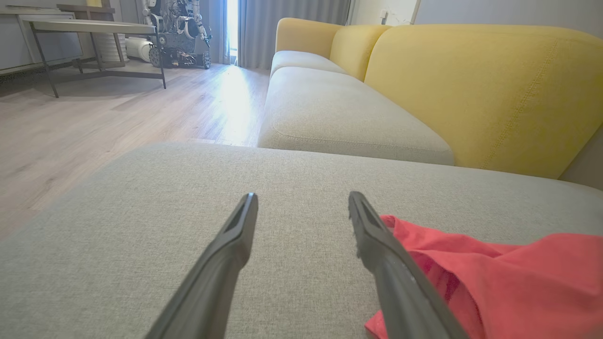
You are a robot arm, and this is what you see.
(1) How far does the camera sit from the spot at pixel <334, 16>? Report lengths in m. Leave out the unit.
Solution: 3.16
(2) What's the distance from my viewpoint to the floor @ <94, 118>? Report lengths in m. Leave out the unit.
Solution: 1.27
(3) Please tell me the depth of the spot at pixel <103, 141> as seen from the camera. Report lengths in m. Leave out the unit.
Solution: 1.08
